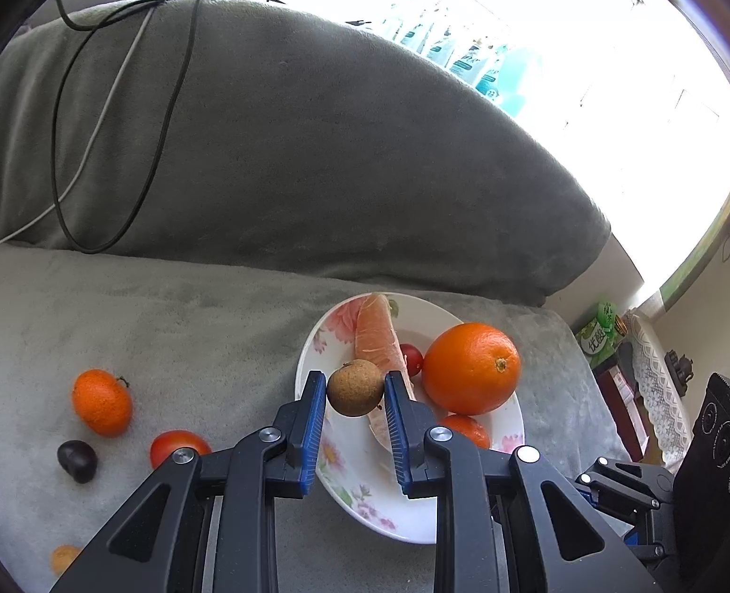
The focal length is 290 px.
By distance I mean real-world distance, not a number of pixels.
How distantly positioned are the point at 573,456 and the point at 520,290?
0.25 m

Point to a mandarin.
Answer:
[101, 402]

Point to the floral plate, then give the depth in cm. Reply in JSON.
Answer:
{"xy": [361, 510], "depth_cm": 11.1}

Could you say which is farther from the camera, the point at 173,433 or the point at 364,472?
the point at 364,472

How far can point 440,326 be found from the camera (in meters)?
0.23

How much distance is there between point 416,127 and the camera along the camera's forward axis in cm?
18.3

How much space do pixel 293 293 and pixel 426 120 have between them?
0.17 metres

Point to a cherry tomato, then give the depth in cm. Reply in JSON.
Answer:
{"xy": [172, 438], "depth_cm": 10.1}

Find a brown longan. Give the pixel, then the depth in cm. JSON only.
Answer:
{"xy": [355, 388], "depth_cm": 11.6}

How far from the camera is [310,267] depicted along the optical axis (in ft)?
0.87

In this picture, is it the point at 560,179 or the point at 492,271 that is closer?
the point at 560,179

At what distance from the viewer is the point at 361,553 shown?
4.52 inches

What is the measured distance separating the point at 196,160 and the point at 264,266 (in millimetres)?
115

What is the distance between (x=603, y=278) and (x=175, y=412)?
747 mm

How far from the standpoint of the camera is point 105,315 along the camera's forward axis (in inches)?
5.29

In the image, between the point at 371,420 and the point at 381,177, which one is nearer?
the point at 371,420

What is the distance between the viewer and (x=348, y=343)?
7.43 inches

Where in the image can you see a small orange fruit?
(63, 557)

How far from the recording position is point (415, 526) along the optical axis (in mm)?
115

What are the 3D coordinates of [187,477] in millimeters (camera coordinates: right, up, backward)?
(-45, -46, -53)

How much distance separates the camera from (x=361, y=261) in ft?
0.91

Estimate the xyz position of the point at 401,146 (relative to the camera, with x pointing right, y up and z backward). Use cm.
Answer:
(2.7, 11.2, -19.4)

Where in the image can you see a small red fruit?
(412,359)
